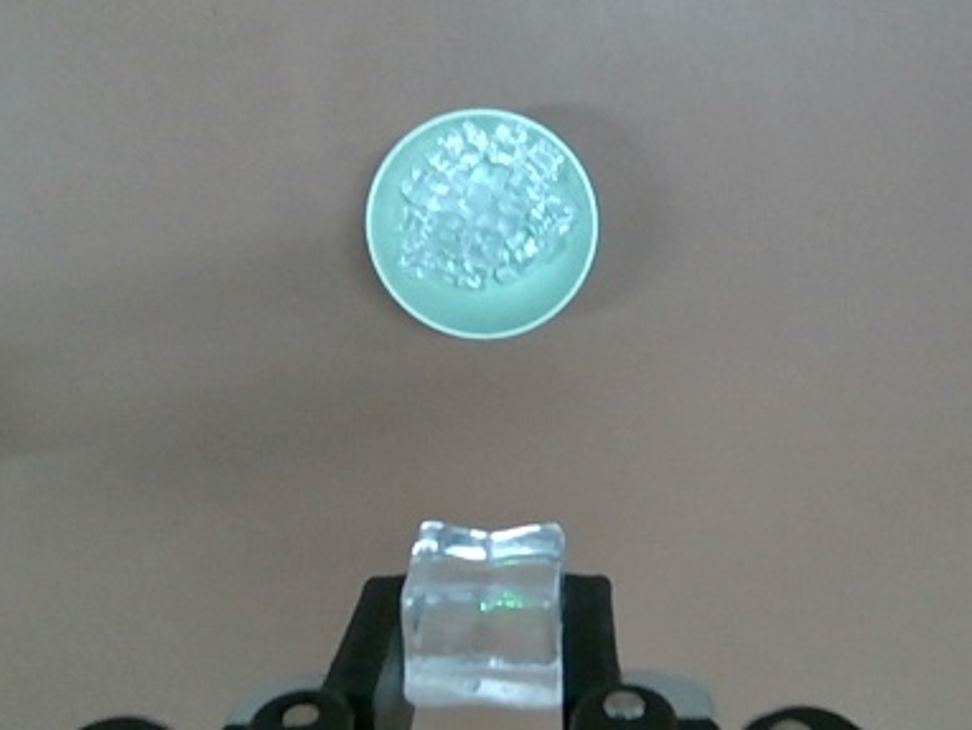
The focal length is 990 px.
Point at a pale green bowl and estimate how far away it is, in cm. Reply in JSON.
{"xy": [398, 255], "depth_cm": 59.1}
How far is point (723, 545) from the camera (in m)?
0.666
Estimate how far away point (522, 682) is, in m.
0.138
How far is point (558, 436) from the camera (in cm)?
65.0
